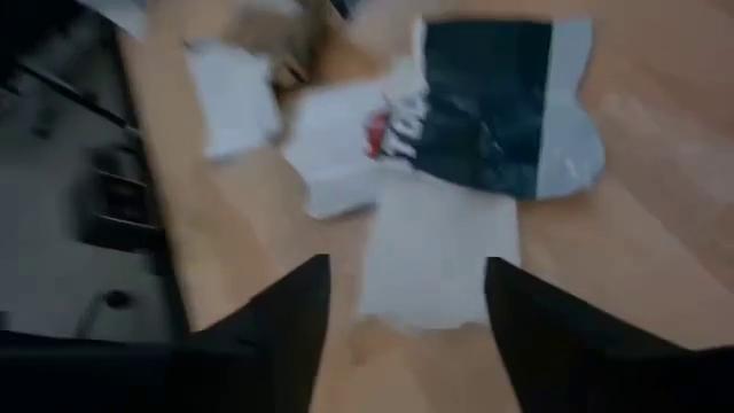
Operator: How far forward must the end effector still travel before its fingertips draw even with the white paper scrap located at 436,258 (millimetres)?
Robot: about 54 mm
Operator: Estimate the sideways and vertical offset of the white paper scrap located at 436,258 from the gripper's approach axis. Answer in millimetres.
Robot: right 20 mm, down 25 mm
